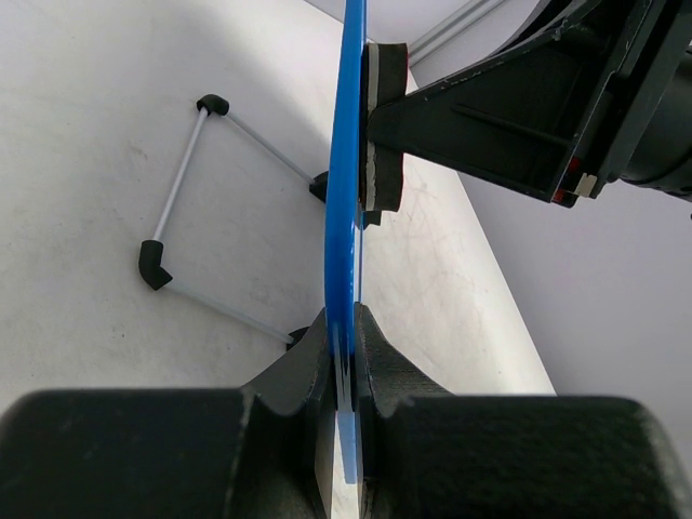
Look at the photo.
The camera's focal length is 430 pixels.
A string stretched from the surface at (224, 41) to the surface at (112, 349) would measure 28.4 centimetres.
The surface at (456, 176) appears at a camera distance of 75.2 centimetres.
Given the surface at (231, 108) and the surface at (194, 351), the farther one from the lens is the surface at (231, 108).
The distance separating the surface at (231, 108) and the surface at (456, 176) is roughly 50.6 centimetres.
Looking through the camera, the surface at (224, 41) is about 36.1 centimetres away.
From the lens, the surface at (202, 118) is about 30.1 centimetres away.
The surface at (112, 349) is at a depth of 19.6 centimetres.
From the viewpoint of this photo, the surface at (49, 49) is 23.2 centimetres away.
